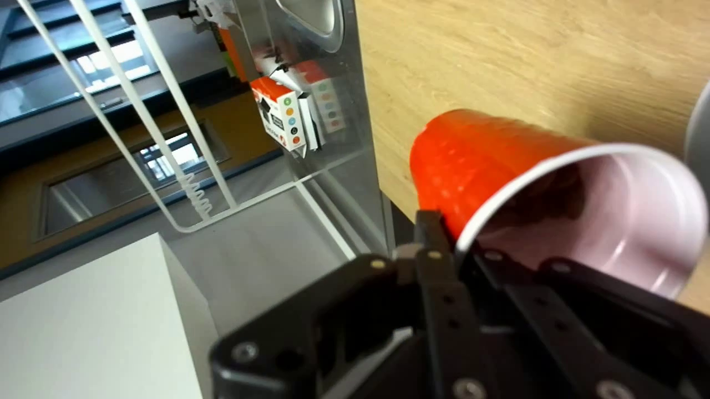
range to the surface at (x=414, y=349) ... 8.9 centimetres.
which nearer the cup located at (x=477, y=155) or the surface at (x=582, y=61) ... The cup located at (x=477, y=155).
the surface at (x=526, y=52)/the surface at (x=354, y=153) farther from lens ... The surface at (x=354, y=153).
